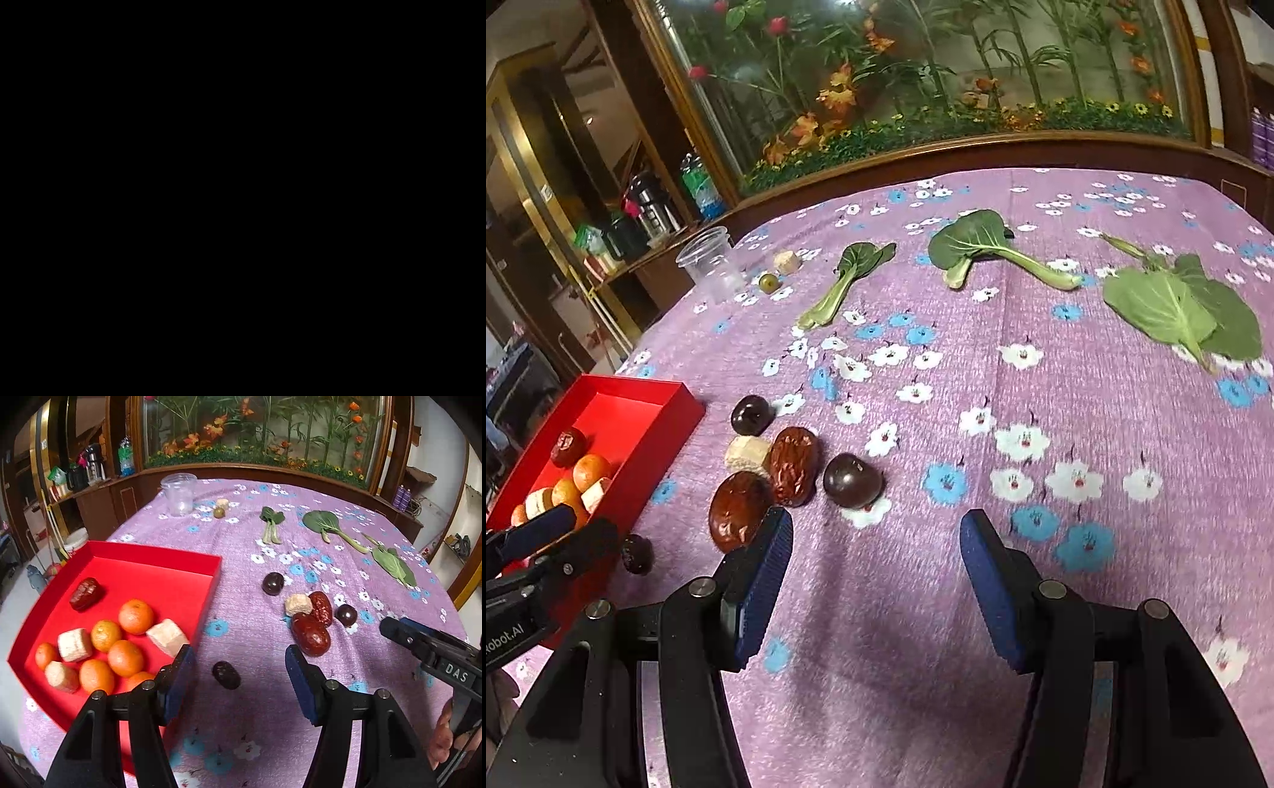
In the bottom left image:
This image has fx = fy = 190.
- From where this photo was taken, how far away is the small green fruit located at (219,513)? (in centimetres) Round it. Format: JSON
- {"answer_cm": 35}
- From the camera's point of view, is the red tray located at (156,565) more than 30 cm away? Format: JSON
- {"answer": false}
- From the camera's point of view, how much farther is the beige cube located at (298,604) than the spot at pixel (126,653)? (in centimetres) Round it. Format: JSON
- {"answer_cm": 6}
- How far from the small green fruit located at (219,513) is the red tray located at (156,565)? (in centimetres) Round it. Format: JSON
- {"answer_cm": 18}
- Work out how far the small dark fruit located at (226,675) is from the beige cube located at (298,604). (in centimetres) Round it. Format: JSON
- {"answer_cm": 10}
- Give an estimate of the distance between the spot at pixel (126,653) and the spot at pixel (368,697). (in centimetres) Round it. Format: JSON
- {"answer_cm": 17}
